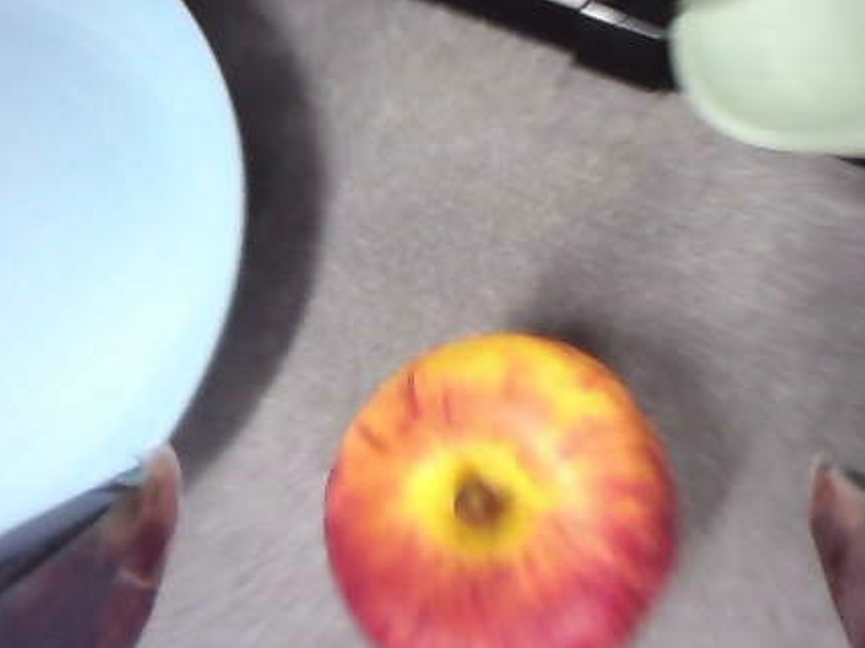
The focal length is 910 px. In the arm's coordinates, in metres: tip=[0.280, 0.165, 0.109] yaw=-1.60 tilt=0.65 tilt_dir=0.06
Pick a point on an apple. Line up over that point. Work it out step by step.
Apple: at (502, 512)
Going straight down, the gripper lands at: (508, 496)
Offset right in the image ~ -0.001 m
Offset up in the image ~ -0.003 m
Image right, in the arm's axes = (cos(yaw), sin(yaw)) = (cos(-1.60), sin(-1.60)) = (-0.029, -1.000)
Image up, in the arm's axes = (-sin(yaw), cos(yaw)) = (1.000, -0.029)
Move = offset right * image right + offset up * image up = -0.001 * (-0.029, -1.000) + (-0.003) * (1.000, -0.029) = (-0.003, 0.001) m
New position = tip + move = (0.280, 0.165) + (-0.003, 0.001) = (0.277, 0.166) m
Length of the move = sqrt((-0.003)**2 + 0.001**2) = 0.003 m
Already lined up (within 0.02 m)? 0.003 < 0.02, so yes
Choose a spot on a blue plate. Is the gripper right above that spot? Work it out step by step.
Blue plate: at (7, 208)
Going straight down, the gripper lands at: (508, 496)
Offset right in the image ~ -0.137 m
Offset up in the image ~ 0.078 m
Image right, in the arm's axes = (cos(yaw), sin(yaw)) = (cos(-1.60), sin(-1.60)) = (-0.029, -1.000)
Image up, in the arm's axes = (-sin(yaw), cos(yaw)) = (1.000, -0.029)
Move = offset right * image right + offset up * image up = -0.137 * (-0.029, -1.000) + 0.078 * (1.000, -0.029) = (0.082, 0.135) m
New position = tip + move = (0.280, 0.165) + (0.082, 0.135) = (0.362, 0.300) m
Length of the move = sqrt(0.082**2 + 0.135**2) = 0.158 m
Lined up (within 0.02 m)? 0.158 >= 0.02, so no
